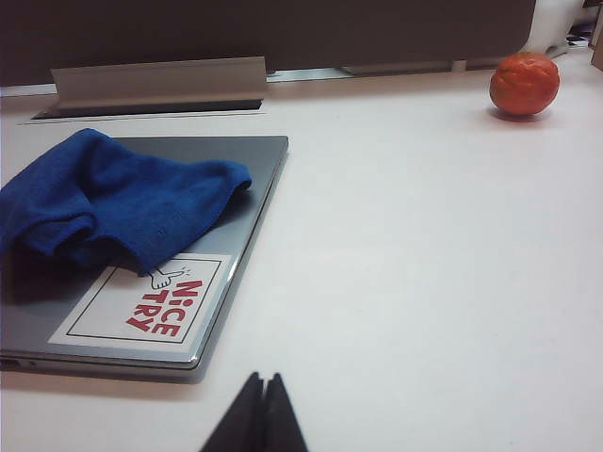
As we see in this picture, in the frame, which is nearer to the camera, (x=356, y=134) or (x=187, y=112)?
(x=356, y=134)

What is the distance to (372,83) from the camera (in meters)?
0.735

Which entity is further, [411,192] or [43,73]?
[43,73]

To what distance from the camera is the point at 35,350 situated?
25.8 cm

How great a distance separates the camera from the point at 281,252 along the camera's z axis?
13.87 inches

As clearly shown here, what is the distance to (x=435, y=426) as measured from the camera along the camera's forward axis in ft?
0.730

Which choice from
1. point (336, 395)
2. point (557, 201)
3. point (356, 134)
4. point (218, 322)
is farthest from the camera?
point (356, 134)

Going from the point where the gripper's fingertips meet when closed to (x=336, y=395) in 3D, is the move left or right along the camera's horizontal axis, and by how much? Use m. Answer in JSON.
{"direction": "right", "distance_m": 0.026}

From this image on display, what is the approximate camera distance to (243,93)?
734 millimetres

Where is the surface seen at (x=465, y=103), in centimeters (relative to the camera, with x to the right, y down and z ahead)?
(22.9, -17.5, 61.9)

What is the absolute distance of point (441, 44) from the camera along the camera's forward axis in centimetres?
72.3

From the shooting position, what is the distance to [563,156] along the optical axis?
461mm

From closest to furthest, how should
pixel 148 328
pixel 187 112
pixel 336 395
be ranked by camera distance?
pixel 336 395 → pixel 148 328 → pixel 187 112

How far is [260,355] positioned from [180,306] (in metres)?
0.062

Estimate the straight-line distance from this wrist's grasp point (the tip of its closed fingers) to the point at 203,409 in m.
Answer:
0.164

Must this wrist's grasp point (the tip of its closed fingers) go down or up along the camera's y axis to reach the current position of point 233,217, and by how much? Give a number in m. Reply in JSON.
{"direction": "up", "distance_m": 0.043}

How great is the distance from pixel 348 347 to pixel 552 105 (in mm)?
508

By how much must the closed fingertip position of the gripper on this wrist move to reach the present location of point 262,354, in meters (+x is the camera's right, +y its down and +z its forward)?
(-0.019, 0.044, 0.171)

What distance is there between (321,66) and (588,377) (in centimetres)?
63.6

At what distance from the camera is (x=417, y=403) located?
0.765 feet

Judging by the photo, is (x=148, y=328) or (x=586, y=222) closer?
(x=148, y=328)

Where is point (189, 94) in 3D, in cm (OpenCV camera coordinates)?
(-20.3, -22.6, 74.6)

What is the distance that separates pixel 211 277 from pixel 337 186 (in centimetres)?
18.5

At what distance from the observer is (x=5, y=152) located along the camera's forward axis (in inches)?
23.00

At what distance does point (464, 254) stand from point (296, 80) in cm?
54.6

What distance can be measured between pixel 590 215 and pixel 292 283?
0.264 meters

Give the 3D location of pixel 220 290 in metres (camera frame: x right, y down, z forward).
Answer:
(-0.059, 0.045, 0.291)
